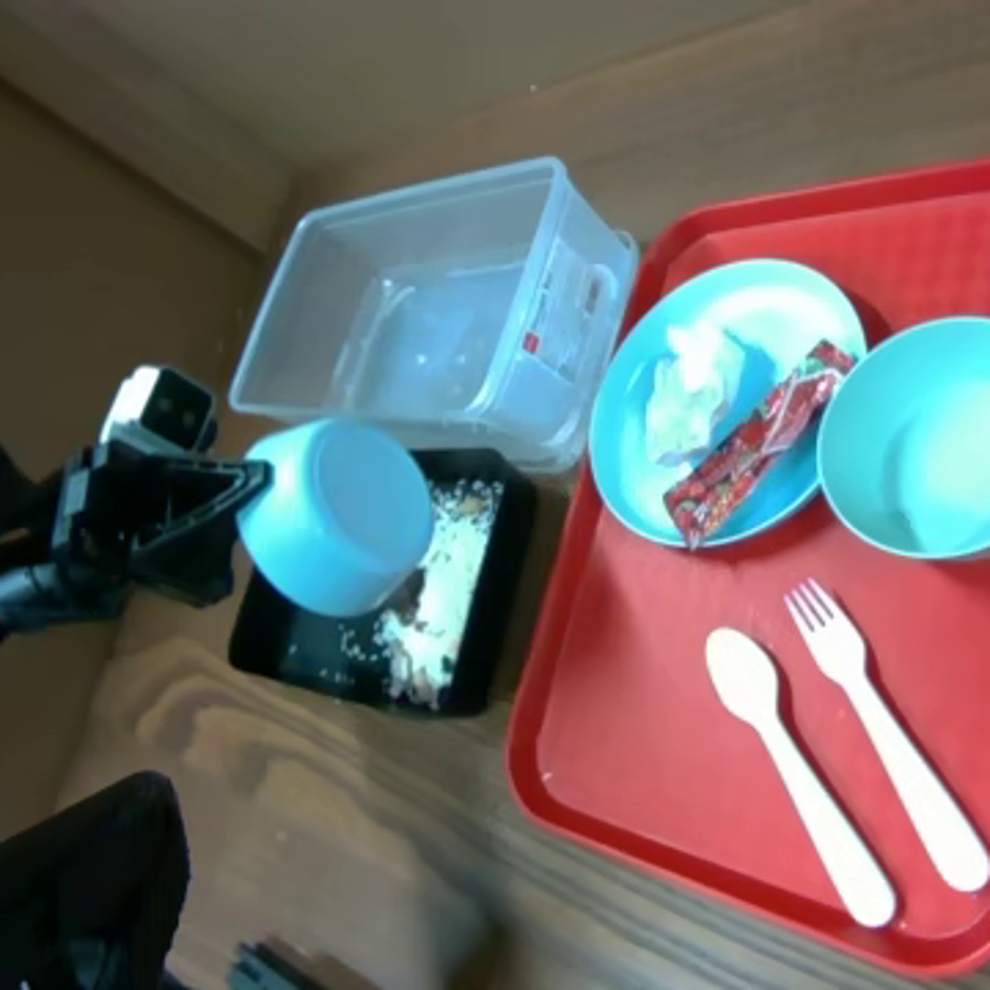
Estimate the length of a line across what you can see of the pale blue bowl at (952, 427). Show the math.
Real size: about 11.4 cm
Edges: (950, 320), (950, 556)
Size in the image = 556 - 320 = 236 px
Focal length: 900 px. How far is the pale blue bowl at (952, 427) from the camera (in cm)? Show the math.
Depth = focal length * real size / size in the image = 900 * 11.4 / 236 = 43.5 cm
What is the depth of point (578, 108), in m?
0.751
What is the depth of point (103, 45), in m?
0.882
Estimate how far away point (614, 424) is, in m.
0.580
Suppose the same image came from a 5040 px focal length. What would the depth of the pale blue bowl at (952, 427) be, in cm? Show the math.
Depth = focal length * real size / size in the image = 5040 * 11.4 / 236 = 243.5 cm
